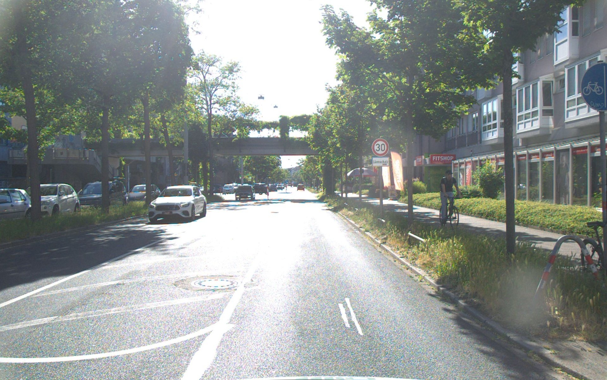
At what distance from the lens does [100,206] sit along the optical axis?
90.3 ft

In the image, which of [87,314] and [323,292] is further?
[323,292]

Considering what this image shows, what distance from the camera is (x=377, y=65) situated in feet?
42.3

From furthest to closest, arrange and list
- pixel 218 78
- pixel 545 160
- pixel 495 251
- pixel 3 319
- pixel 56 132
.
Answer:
pixel 218 78 → pixel 56 132 → pixel 545 160 → pixel 495 251 → pixel 3 319

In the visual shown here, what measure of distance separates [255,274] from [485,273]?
151 inches

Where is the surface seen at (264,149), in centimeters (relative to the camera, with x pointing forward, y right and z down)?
(5573, -484, -387)

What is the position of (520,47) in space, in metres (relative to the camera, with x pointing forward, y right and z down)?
(7.69, 3.19, -2.00)

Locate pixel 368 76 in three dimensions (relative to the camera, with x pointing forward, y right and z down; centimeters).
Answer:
(1406, 165, -290)

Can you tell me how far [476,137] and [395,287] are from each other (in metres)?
32.1

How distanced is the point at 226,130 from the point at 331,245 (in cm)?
3753

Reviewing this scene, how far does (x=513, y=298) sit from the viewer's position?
21.1ft

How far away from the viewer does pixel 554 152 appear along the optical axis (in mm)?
22589

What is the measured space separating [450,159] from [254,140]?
23.0 meters

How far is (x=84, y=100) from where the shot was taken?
76.3 feet

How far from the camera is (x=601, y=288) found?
233 inches

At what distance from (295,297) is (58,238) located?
468 inches

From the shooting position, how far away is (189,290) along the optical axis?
7.44m

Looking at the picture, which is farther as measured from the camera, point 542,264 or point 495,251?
point 495,251

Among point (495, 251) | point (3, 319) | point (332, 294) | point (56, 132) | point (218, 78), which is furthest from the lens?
point (218, 78)

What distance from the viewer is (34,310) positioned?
20.9ft

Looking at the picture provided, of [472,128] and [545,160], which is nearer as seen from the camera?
[545,160]

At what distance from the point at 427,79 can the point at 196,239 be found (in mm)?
7861

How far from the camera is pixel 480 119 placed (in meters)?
37.0
